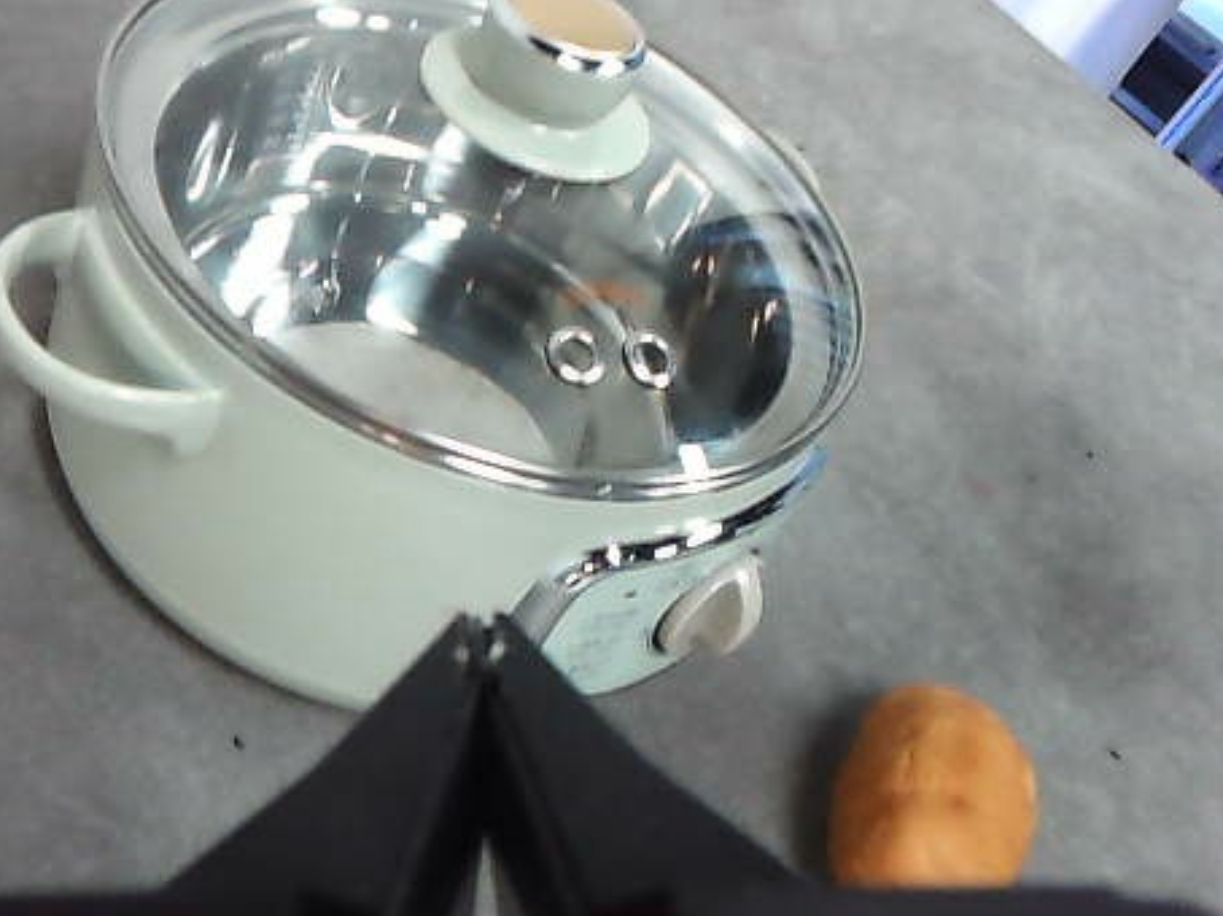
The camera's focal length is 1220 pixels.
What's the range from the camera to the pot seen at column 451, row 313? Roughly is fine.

Roughly 48 cm from the viewpoint.

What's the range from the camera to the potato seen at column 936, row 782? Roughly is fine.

Roughly 39 cm from the viewpoint.

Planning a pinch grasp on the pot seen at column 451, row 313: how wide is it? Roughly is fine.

Maybe 21 cm.

